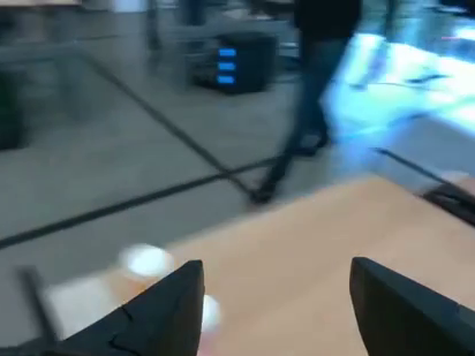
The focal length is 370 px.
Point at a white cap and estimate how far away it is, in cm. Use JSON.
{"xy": [144, 259], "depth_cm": 24.1}
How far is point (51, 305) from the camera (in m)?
0.281
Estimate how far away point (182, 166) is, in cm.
241.2
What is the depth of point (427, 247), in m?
0.367
